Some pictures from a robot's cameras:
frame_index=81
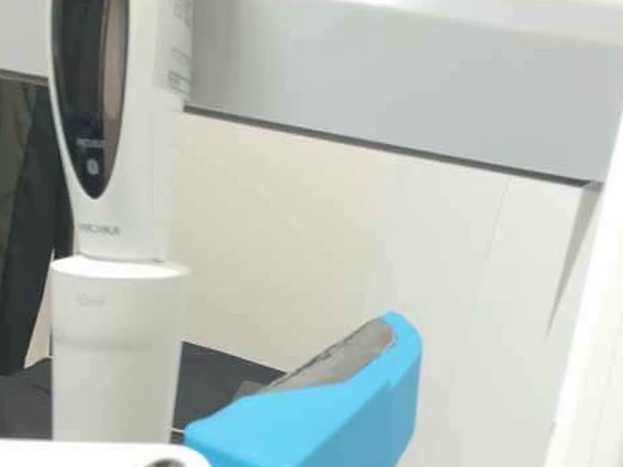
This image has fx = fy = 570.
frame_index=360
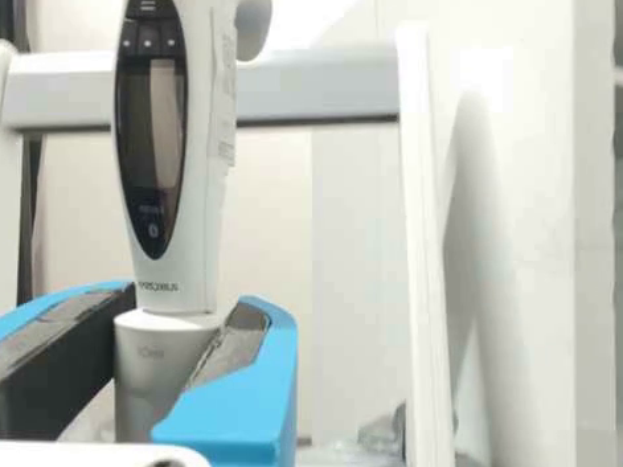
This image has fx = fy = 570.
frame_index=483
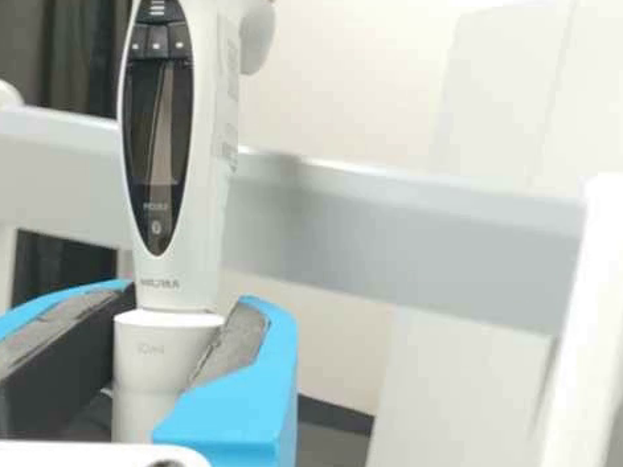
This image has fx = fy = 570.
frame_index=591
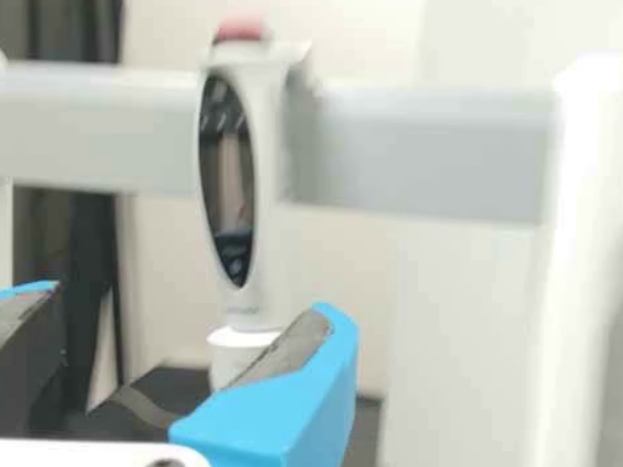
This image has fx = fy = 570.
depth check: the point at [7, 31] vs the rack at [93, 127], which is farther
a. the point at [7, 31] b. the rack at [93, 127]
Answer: a.
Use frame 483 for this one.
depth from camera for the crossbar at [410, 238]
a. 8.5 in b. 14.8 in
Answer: a.
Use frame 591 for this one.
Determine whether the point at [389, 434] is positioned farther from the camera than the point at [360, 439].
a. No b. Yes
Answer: a.
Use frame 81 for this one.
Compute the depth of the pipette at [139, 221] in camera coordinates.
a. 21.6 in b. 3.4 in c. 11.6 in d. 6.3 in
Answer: d.
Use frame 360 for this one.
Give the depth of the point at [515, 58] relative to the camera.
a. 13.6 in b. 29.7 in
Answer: a.
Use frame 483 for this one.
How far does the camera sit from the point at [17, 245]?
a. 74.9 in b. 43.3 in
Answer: b.
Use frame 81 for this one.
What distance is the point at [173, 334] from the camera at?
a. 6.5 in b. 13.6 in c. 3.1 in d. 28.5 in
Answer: a.
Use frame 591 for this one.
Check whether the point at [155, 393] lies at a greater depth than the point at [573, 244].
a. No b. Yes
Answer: b.
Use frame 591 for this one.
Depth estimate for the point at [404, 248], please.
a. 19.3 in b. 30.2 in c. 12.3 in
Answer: a.
